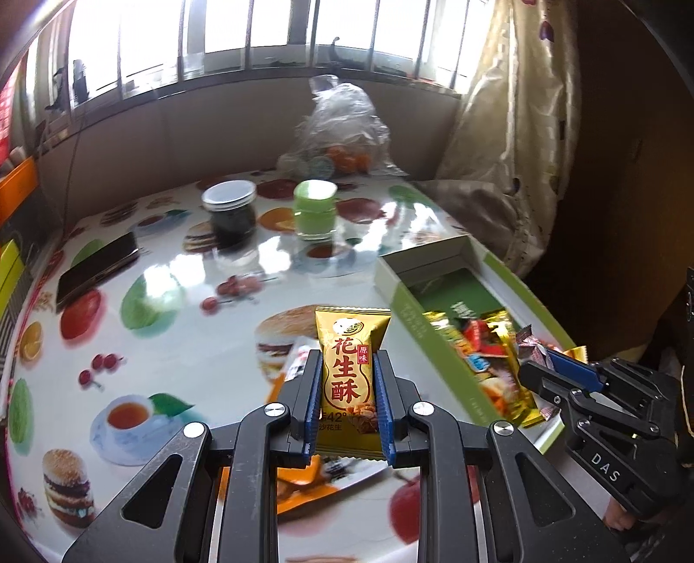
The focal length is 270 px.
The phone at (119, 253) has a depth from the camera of 27.5 cm.
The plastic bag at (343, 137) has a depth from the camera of 41.8 cm.
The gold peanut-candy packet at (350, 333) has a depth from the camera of 12.4 cm.
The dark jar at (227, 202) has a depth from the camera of 28.6 cm.
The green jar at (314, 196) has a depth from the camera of 30.0 cm.
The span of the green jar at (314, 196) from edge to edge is 5.2 cm.
